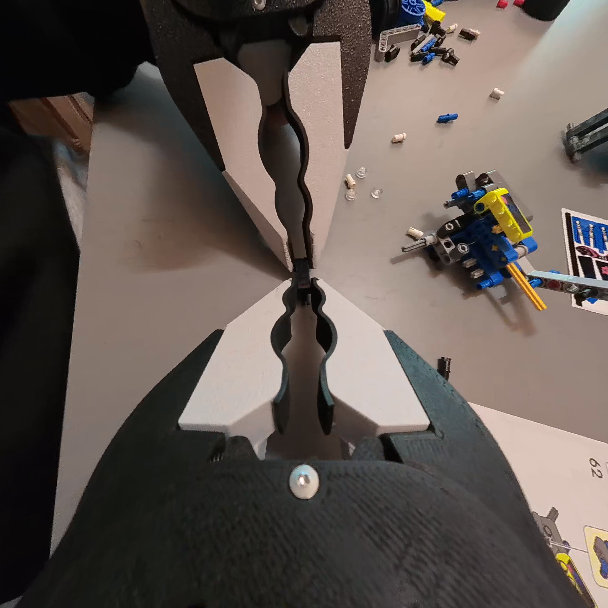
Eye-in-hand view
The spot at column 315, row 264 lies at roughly 15.6 centimeters from the camera.
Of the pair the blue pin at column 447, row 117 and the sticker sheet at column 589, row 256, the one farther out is the blue pin.
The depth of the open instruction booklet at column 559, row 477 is 13.5 centimeters.
